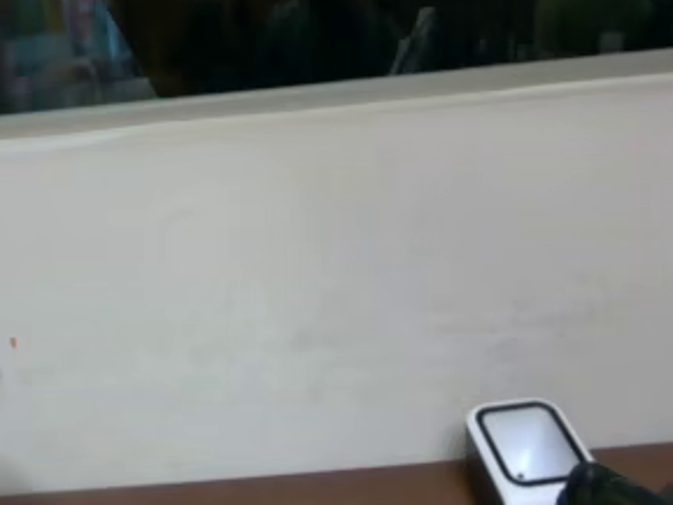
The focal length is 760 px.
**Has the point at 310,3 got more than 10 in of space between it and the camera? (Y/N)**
Y

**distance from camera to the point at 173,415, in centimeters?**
72.2

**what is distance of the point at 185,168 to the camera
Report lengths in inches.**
25.7

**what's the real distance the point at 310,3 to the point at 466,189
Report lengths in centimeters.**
21.4

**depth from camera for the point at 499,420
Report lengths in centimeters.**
69.5

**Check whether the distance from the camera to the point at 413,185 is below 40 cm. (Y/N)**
N

